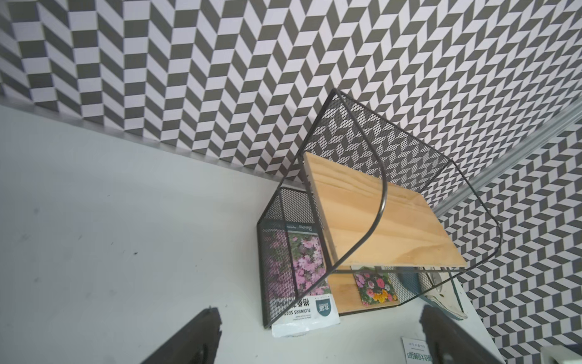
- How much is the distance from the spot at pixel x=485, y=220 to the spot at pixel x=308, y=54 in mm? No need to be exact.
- 741 millimeters
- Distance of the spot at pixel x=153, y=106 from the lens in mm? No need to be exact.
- 374 millimeters
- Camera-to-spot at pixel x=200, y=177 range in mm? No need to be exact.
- 393 millimeters
